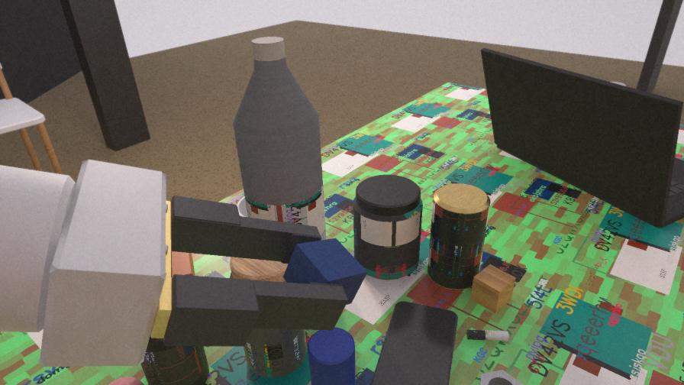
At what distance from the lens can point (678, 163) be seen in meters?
0.825

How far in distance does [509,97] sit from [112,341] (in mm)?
765

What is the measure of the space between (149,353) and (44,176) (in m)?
0.266

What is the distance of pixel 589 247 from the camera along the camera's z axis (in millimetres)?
641

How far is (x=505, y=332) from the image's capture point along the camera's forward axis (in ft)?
1.637

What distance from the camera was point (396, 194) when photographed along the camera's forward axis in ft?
1.830

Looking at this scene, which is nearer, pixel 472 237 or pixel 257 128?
pixel 257 128

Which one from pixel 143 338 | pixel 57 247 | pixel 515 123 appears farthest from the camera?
pixel 515 123

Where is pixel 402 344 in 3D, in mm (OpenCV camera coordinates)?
(66, 165, 492)

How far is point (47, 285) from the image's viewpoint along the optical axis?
183mm

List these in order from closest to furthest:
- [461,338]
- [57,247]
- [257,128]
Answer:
[57,247] → [257,128] → [461,338]

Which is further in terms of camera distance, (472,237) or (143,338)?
(472,237)

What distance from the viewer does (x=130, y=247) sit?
19.3 cm

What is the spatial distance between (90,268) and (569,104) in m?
0.701

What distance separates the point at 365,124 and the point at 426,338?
251.1cm

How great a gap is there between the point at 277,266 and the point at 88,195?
21.9 cm

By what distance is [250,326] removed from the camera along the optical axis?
0.216 m

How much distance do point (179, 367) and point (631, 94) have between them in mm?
626

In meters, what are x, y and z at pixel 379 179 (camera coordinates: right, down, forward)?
(0.049, -0.016, 0.591)

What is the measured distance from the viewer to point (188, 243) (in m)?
0.260

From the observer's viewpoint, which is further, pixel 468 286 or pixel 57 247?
pixel 468 286

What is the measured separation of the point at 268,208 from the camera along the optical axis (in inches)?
18.60

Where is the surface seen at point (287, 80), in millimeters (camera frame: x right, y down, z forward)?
(-52, -107, 434)
